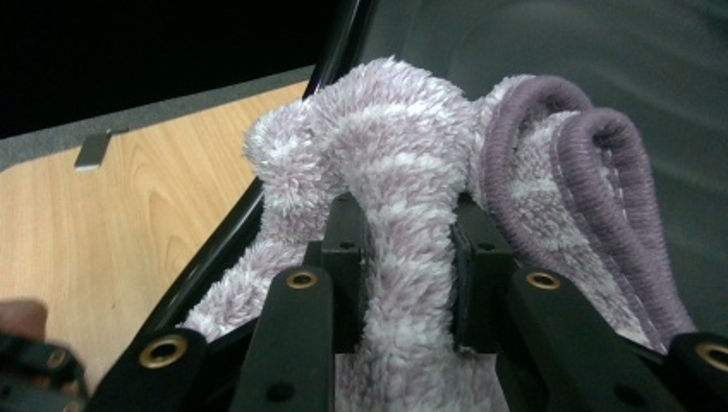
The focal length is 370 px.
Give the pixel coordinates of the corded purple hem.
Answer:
(591, 172)

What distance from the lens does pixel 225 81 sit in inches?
49.04

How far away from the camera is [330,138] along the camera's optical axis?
0.11 m

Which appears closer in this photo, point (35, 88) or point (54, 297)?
point (54, 297)

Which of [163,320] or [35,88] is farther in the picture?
[35,88]

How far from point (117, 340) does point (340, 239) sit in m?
0.23

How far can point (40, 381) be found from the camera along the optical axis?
0.453 feet

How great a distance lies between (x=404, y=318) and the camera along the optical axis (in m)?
0.08

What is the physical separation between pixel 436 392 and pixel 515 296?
1.17 inches

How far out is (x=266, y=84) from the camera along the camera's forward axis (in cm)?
128.8

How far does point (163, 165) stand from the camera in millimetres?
344

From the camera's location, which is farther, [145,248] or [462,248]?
[145,248]

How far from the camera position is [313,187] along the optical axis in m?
0.11

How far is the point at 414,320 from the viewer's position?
8.2cm

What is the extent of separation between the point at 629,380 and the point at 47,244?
364 mm

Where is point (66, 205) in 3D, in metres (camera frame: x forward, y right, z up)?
(0.310, -0.249, 0.001)

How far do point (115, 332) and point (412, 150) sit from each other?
0.817ft

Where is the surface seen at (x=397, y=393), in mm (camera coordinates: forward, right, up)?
(80, 8, -40)
